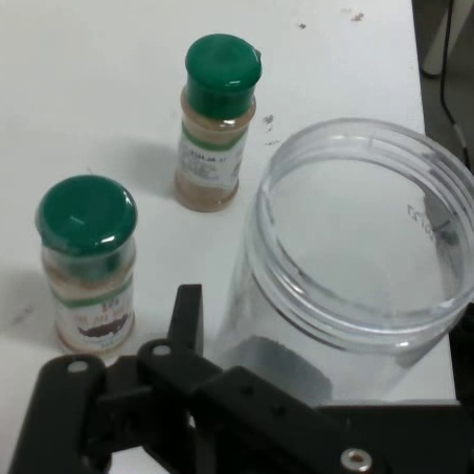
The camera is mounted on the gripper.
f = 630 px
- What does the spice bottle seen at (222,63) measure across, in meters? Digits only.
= 0.034
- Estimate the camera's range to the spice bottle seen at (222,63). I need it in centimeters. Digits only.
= 29.3
